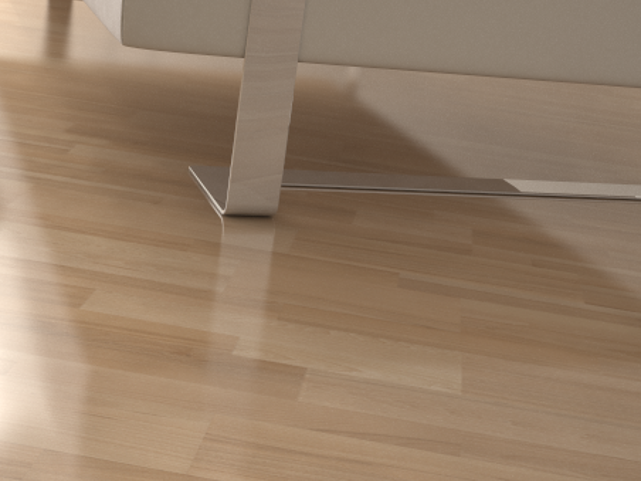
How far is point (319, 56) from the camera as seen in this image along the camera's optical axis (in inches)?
54.4

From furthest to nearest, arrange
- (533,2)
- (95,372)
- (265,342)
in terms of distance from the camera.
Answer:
(533,2)
(265,342)
(95,372)

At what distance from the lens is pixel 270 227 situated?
140 centimetres

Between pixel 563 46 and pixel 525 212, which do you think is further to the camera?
pixel 525 212

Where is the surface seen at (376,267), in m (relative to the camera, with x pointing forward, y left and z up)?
(1.32, -0.06, -0.03)

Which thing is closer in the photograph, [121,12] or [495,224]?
[121,12]

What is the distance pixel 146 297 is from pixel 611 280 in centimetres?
54

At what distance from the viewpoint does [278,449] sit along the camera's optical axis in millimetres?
915

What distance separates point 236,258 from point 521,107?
1.14 metres

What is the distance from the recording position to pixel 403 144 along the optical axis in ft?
6.18

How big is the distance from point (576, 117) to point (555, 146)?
0.29 metres

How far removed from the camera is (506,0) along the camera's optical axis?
143cm

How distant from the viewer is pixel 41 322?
1070 mm

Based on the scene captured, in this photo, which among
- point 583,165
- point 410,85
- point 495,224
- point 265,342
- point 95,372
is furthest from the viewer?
point 410,85

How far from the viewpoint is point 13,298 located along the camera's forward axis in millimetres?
1112

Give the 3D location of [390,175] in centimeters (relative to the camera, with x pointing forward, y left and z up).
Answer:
(168, -9, 9)

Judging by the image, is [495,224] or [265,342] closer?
[265,342]

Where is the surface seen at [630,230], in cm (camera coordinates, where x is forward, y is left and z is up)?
(160, -40, 1)

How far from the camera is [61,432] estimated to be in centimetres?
89

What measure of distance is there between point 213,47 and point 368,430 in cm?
54

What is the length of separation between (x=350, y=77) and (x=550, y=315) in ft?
3.84

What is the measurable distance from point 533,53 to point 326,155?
0.39 metres

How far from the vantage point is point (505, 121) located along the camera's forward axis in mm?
2150
